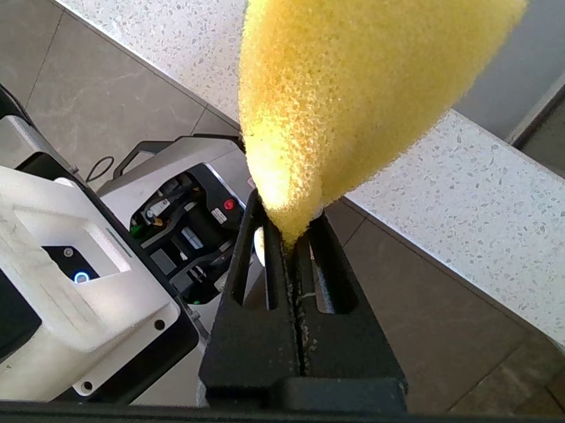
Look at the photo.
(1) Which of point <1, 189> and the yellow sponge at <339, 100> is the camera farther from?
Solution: It would be point <1, 189>.
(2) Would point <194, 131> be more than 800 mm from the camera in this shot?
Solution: Yes.
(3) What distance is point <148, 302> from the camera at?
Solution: Its depth is about 330 mm.
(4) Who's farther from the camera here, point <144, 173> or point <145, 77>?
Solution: Point <145, 77>, I'd say.
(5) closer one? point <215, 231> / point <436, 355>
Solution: Point <215, 231> is nearer the lens.
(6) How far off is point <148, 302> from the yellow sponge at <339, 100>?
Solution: They're about 299 mm apart.
